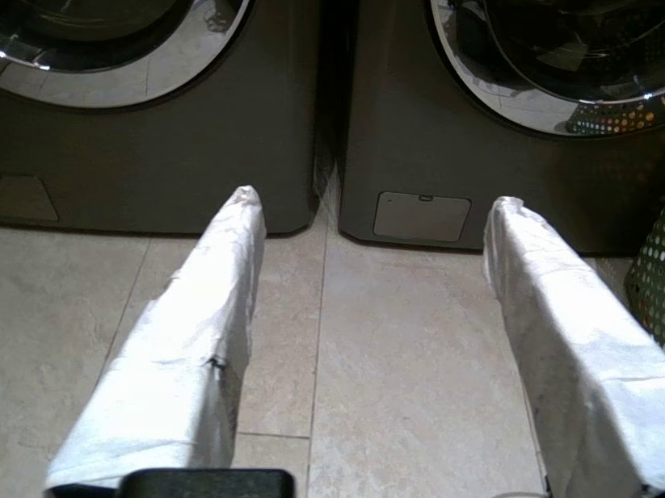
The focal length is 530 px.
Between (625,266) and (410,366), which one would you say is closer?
(410,366)

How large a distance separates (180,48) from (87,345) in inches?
19.18

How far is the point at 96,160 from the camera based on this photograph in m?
0.840

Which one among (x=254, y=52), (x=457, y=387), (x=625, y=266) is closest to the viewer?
(x=254, y=52)

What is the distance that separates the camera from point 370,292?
948 millimetres

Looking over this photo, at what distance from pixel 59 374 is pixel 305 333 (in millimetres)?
387

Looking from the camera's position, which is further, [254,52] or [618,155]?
[618,155]

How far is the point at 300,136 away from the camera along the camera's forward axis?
0.848 m

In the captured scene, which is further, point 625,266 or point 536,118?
point 625,266

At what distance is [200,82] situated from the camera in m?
0.745

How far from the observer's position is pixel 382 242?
3.312 ft

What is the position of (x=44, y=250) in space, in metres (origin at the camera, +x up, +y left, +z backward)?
(-0.003, 0.529, -0.954)

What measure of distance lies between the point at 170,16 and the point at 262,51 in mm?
126

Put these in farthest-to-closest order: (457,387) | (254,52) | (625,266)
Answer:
(625,266)
(457,387)
(254,52)

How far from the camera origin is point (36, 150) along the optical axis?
823 millimetres

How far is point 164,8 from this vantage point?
66.9 cm

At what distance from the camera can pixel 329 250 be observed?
1008 millimetres

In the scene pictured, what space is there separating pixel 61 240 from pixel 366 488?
0.698 meters

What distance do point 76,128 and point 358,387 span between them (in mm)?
589

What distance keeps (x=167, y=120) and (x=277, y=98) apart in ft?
0.562

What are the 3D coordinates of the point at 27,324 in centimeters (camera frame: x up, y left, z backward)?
(-12.5, 50.3, -85.6)

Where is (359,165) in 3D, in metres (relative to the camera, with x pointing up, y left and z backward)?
(0.140, -0.043, -0.878)

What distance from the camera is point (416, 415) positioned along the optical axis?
2.631 feet
